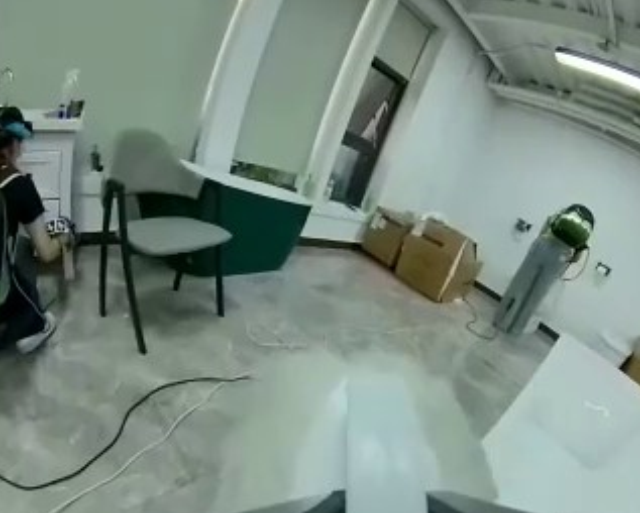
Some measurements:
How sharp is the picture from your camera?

The picture is rather soft and blurry, with little fine detail.

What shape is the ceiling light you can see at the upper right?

Long and narrow, like a bar

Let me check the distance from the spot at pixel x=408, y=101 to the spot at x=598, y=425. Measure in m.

3.3 m

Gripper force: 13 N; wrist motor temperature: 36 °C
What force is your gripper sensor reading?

My gripper force sensor is reading 13 N.

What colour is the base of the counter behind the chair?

Dark green

